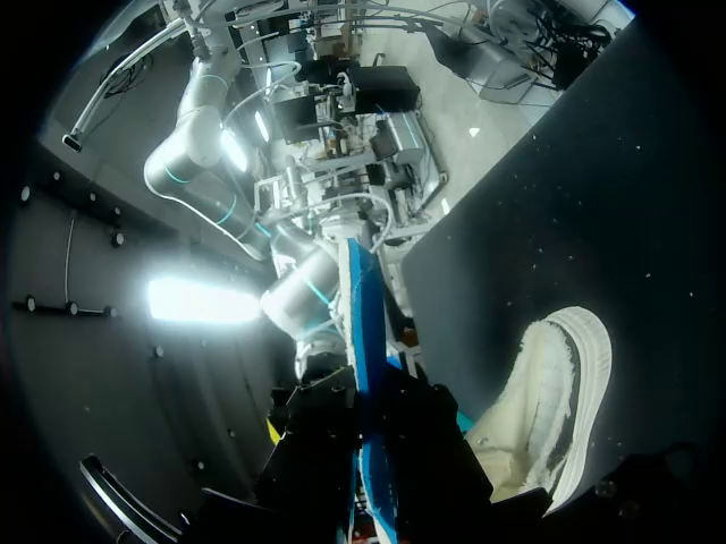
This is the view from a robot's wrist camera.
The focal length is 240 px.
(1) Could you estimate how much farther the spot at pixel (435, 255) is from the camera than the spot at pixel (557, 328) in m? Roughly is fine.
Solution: roughly 0.3 m
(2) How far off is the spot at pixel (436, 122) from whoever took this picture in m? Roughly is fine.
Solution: roughly 1.5 m
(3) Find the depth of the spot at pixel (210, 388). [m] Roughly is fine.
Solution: roughly 2.5 m
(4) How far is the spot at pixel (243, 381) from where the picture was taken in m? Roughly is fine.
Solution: roughly 3.6 m
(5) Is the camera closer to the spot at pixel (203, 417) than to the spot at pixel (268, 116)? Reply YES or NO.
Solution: YES
